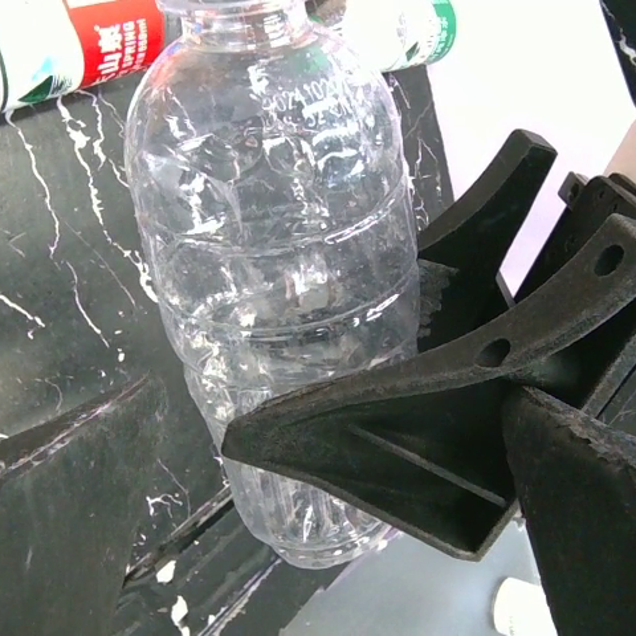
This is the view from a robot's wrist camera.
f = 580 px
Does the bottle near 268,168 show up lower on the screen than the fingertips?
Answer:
no
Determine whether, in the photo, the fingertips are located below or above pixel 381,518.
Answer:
above
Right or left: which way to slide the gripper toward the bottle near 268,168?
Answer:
left
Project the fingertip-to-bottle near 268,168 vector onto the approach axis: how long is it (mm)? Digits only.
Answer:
24
